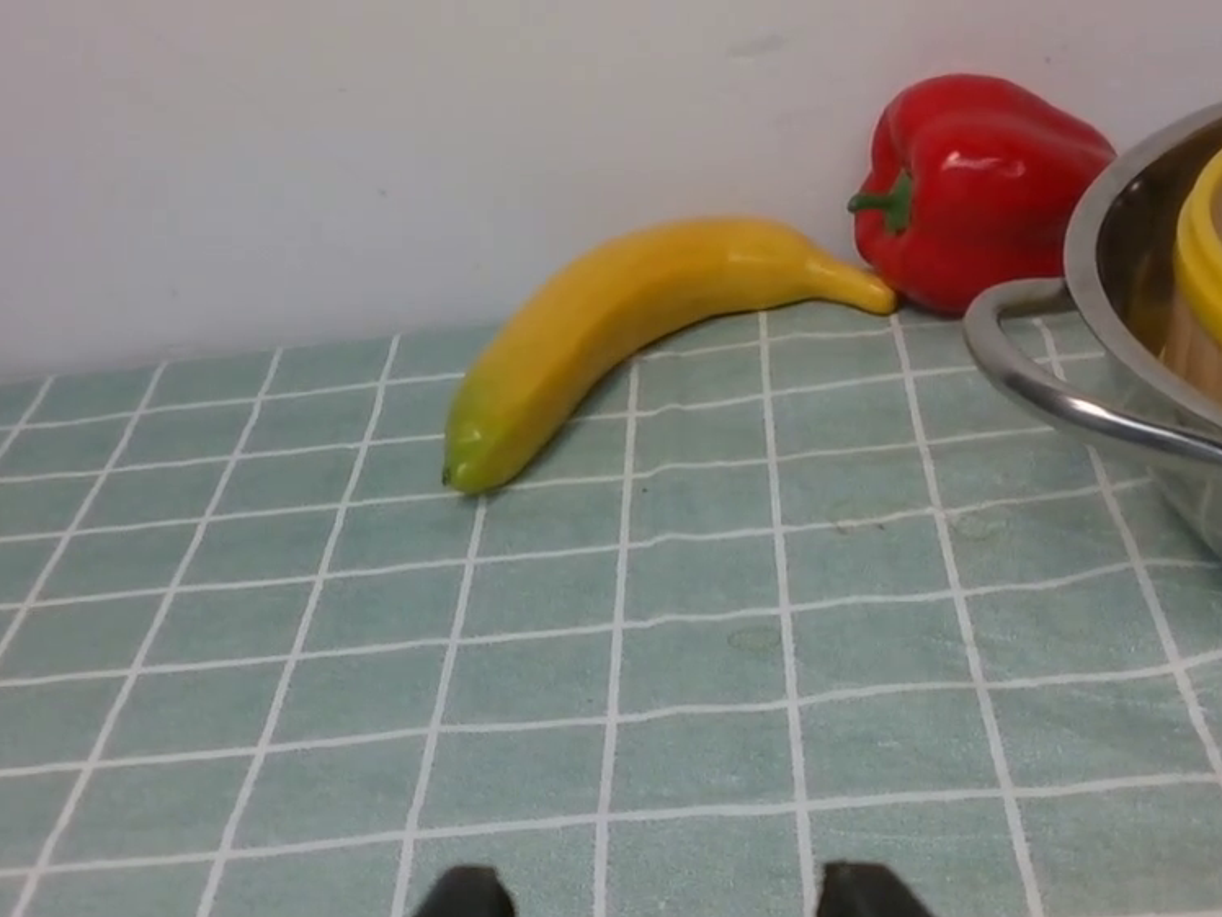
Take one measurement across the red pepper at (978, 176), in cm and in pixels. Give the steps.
True size ≈ 7.7 cm
Endpoints: (921, 304), (1019, 86)
Size in the image = √((1019 - 921)² + (304 - 86)²) = 239 px
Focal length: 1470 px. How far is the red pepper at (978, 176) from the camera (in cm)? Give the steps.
Depth = focal length × true size / size in the image = 1470 × 7.7 / 239 = 47.4 cm
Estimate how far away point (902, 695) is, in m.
0.37
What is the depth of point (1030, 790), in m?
0.34
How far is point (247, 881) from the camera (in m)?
0.35
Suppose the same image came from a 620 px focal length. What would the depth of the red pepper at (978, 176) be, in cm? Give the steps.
Depth = focal length × true size / size in the image = 620 × 7.7 / 239 = 20.0 cm
